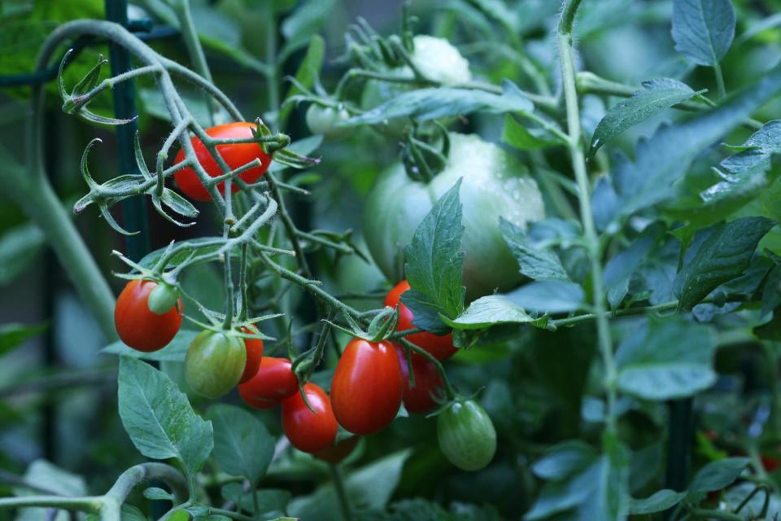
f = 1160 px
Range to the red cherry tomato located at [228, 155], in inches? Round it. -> 16
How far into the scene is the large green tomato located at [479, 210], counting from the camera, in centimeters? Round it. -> 49
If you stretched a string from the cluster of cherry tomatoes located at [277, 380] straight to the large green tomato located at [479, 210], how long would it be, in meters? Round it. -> 0.12
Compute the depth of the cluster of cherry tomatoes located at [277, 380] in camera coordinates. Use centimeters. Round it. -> 43
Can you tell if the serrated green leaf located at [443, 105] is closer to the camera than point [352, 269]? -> Yes.
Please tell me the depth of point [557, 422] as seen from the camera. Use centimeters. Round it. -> 66
